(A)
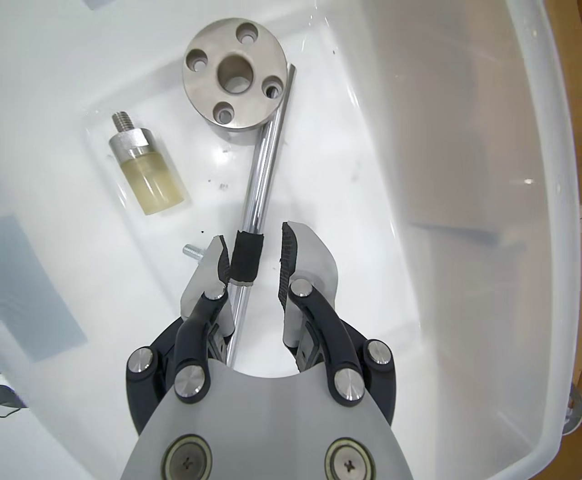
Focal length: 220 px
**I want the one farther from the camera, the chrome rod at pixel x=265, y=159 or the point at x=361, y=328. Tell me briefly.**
The point at x=361, y=328.

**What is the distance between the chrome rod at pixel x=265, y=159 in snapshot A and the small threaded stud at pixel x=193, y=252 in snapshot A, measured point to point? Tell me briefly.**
I'd say 8.2 centimeters.

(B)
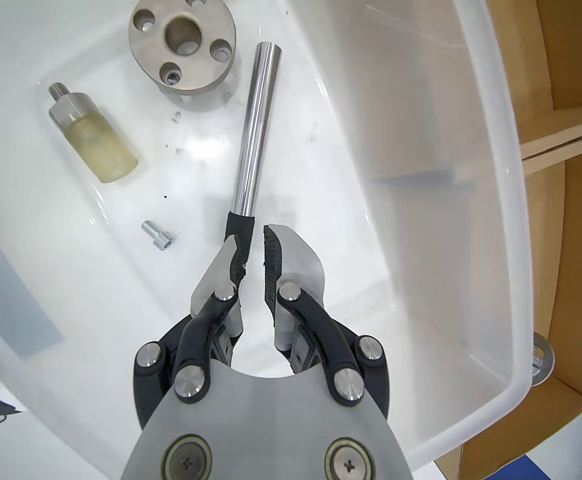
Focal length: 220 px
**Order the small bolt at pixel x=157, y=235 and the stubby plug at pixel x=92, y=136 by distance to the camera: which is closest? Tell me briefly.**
The stubby plug is closer.

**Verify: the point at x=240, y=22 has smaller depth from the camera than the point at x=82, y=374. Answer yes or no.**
Yes

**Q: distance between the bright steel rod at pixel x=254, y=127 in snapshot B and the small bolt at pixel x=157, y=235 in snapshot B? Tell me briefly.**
Somewhere around 9.9 centimeters.

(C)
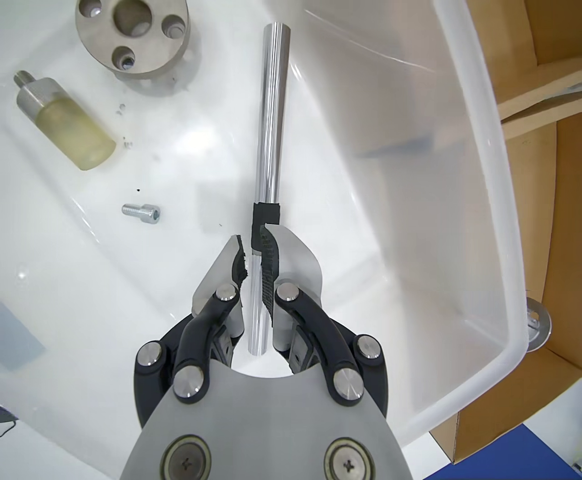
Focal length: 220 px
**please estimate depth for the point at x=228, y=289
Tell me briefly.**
Roughly 8.7 centimeters from the viewpoint.

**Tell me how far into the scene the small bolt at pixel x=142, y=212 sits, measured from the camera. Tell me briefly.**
It's 14.5 centimeters away.

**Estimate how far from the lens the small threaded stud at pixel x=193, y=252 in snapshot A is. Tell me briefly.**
Around 15.6 centimeters.

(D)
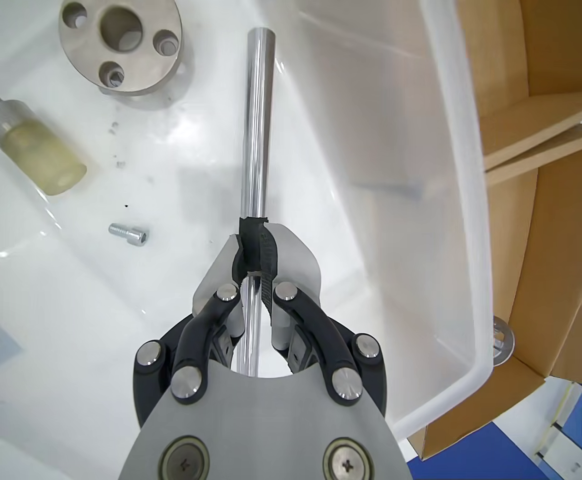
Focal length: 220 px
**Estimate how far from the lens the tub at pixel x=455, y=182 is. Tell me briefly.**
Roughly 8.8 centimeters from the viewpoint.

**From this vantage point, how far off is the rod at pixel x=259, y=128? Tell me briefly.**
12.0 centimeters, roughly.

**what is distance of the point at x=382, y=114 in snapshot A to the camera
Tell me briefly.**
Depth: 14.7 centimeters.

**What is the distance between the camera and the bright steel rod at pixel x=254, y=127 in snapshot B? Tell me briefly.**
The depth is 13.6 centimeters.

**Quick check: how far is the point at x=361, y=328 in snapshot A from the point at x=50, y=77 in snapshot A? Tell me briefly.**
28.7 centimeters or so.

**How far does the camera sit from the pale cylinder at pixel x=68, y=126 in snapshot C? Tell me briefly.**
Depth: 11.6 centimeters.

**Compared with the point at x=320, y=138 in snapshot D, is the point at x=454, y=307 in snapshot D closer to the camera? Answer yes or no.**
Yes

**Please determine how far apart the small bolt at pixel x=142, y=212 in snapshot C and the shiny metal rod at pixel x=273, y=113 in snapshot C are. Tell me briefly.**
10.8 centimeters

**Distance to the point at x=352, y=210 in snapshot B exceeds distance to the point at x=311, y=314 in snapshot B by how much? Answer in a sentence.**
The point at x=352, y=210 in snapshot B is 9.5 centimeters farther back.

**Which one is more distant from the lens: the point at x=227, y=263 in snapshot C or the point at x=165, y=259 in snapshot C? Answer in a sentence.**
The more distant is the point at x=165, y=259 in snapshot C.

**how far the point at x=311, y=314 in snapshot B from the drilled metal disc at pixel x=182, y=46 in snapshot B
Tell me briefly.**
16.3 centimeters

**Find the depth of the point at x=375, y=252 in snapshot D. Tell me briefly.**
Looks like 19.3 centimeters.

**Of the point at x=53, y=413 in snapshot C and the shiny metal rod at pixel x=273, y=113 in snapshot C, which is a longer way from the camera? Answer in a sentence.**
The farther one is the point at x=53, y=413 in snapshot C.

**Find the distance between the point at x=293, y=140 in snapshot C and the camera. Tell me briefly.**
Approximately 15.4 centimeters.

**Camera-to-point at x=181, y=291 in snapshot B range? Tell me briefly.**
Close to 16.6 centimeters.

